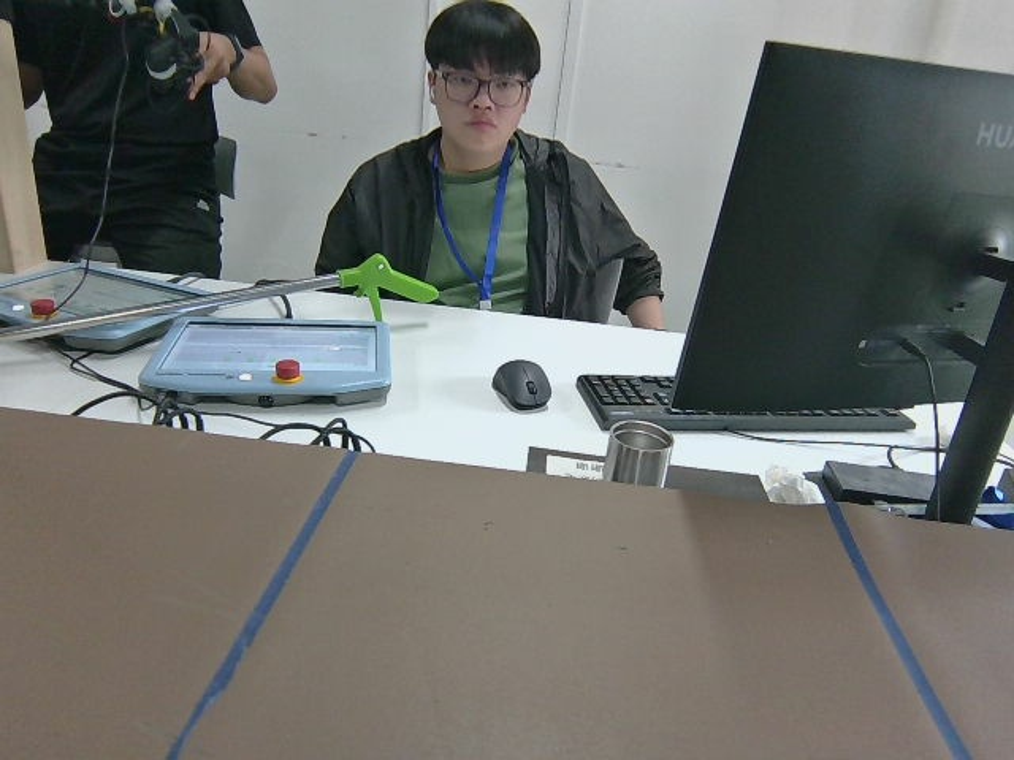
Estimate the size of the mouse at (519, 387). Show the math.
Actual size ≈ 6.8 cm
Opposite edges: (505, 402), (540, 367)
Size in pixels = √((540 - 505)² + (402 - 367)²) = 49 px
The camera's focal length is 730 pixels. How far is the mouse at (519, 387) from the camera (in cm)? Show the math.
Depth = focal length · actual size / size in pixels = 730 · 6.8 / 49 = 101.3 cm
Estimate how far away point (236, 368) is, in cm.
91.0
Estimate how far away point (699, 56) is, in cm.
224.4
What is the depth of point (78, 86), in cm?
151.4
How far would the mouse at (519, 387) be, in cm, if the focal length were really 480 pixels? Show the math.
Depth = focal length · actual size / size in pixels = 480 · 6.8 / 49 = 66.6 cm
